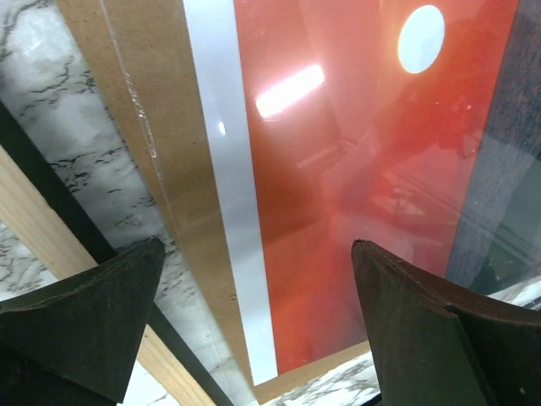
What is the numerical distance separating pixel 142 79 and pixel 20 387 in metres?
0.09

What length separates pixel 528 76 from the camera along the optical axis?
0.562ft

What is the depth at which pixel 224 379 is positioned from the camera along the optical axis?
0.22 meters

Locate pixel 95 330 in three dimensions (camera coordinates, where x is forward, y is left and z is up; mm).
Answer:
(92, 50, -34)

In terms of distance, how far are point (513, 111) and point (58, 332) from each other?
22.5 centimetres

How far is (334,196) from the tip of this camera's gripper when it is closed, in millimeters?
47

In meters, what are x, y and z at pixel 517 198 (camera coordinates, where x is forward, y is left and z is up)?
(0.222, -0.166, 0.006)

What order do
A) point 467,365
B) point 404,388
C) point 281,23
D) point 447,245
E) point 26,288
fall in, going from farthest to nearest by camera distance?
point 447,245 > point 26,288 > point 281,23 > point 404,388 > point 467,365

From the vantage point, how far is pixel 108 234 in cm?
14.0

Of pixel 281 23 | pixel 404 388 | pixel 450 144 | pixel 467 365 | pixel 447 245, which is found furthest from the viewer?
pixel 447 245

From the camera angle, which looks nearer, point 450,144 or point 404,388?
point 404,388

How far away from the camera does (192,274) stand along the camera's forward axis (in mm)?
161

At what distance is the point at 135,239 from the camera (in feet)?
0.47

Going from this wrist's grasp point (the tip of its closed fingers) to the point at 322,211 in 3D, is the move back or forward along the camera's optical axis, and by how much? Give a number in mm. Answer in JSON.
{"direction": "forward", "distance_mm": 19}

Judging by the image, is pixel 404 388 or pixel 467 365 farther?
pixel 404 388

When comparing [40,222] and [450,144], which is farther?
[450,144]

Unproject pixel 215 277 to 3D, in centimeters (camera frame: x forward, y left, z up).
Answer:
(16.6, 2.8, -3.5)

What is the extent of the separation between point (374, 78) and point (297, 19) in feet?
0.14

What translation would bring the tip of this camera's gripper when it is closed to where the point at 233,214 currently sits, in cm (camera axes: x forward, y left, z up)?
(0.3, 1.1, 1.5)

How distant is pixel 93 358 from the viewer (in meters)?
0.09

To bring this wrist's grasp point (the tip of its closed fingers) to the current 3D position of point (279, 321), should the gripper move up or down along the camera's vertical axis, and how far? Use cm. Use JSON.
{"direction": "down", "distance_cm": 5.0}

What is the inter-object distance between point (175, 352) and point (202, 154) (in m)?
0.10

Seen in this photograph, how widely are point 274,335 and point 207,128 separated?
136mm

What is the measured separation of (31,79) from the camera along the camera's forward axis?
0.10 m

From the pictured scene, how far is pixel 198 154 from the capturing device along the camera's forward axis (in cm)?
13.2

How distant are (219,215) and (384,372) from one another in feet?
0.29

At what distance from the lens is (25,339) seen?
65 mm
